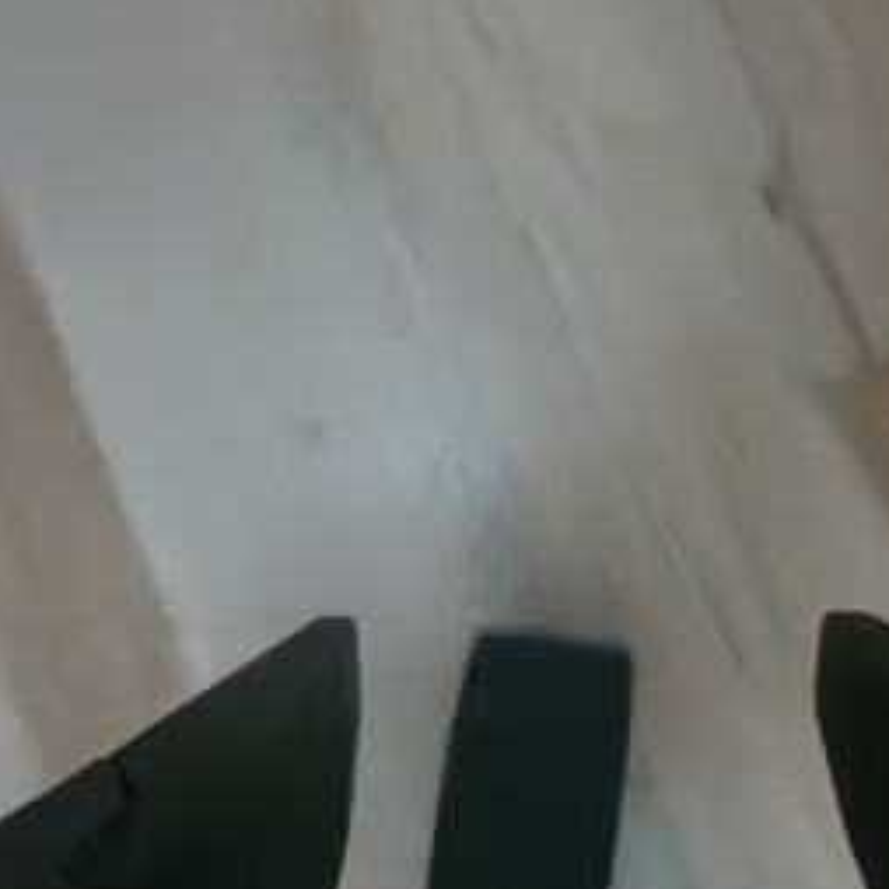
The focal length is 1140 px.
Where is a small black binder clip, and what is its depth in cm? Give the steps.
Pixel: (526, 841)
Endpoints: (432, 846), (612, 872)
Size in pixels = √((612 - 432)² + (872 - 846)²) = 182 px
Actual size ≈ 2.3 cm
Distance from the camera = focal length × actual size / size in pixels = 1140 × 2.3 / 182 = 14.4 cm
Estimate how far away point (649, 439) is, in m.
0.14
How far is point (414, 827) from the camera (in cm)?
15.2
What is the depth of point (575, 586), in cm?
14.7
